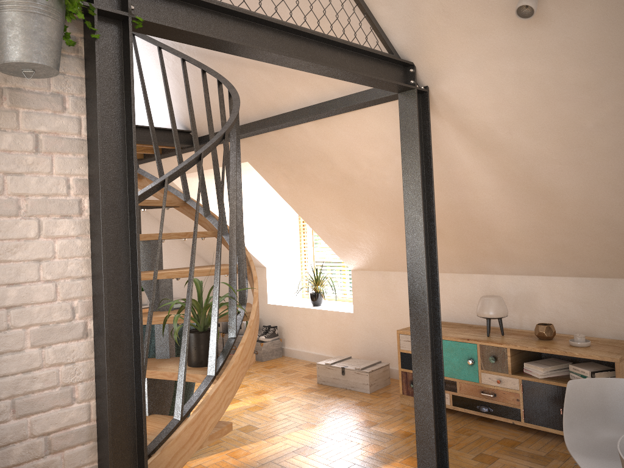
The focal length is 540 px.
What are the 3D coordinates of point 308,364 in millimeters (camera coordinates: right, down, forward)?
(-45, 1756, 6169)

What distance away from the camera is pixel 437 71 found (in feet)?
10.4

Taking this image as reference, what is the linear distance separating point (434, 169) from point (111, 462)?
9.31 feet

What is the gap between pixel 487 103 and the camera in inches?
126

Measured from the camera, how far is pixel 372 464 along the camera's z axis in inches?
138

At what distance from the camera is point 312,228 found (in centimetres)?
546

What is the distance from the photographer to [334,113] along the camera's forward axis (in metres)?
3.79

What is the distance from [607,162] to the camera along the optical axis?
316 centimetres

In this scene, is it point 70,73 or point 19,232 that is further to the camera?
point 70,73

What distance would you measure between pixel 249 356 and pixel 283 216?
14.7 ft

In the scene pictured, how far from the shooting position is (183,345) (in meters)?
2.37

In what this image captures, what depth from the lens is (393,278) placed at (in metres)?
5.45

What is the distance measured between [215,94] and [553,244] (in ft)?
9.29

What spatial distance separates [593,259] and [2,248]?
12.3 feet

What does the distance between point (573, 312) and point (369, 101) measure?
7.74 ft

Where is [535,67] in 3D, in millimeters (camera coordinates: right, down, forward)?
(1184, -758, 2861)

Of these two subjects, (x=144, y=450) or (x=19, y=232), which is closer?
(x=19, y=232)

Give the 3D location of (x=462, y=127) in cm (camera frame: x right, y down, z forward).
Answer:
(96, -53, 344)

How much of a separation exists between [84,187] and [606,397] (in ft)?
7.35

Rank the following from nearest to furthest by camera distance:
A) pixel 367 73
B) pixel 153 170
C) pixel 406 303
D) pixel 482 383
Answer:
1. pixel 367 73
2. pixel 482 383
3. pixel 406 303
4. pixel 153 170

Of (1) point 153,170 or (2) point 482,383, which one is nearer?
(2) point 482,383

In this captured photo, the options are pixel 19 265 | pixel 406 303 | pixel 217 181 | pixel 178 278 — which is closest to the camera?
pixel 19 265

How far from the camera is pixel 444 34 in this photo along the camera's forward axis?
2940mm
